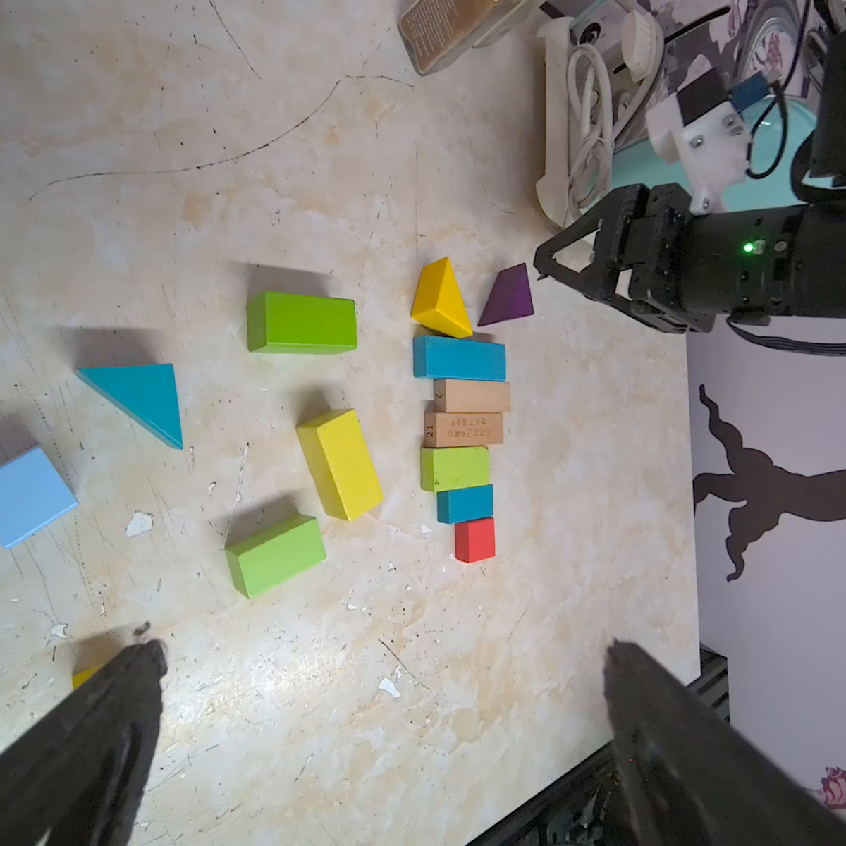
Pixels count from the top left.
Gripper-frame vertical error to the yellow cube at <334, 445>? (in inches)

Shift 2.4 in down.

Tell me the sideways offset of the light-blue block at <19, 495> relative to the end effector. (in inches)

Maybe 5.8 in left.

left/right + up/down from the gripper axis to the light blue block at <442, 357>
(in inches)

You'd move 2.1 in right and 1.7 in down.

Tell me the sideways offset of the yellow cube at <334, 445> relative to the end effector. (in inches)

Maybe 0.9 in left.

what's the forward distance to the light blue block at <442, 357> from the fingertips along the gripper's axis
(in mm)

It's 274 mm.

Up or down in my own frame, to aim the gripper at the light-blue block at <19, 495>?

It's down.

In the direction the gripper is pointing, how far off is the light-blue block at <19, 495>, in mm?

Around 97 mm to go.

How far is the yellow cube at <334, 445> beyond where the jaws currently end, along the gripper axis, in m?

0.182 m along the approach axis.

